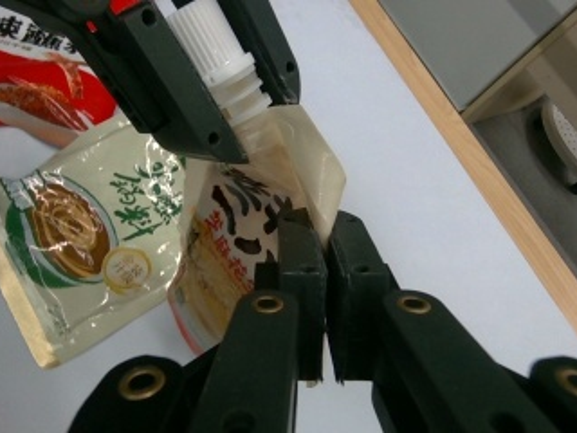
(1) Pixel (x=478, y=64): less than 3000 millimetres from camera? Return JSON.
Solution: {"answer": true}
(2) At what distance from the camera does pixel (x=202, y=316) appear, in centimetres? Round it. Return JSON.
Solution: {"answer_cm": 17}
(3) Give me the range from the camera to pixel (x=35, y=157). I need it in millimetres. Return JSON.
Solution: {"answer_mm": 254}
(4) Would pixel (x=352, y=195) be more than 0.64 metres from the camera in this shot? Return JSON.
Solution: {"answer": false}
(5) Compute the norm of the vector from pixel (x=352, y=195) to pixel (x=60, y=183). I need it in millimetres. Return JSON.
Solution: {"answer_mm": 224}
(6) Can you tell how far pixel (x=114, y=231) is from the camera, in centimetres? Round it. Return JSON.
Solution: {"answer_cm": 24}
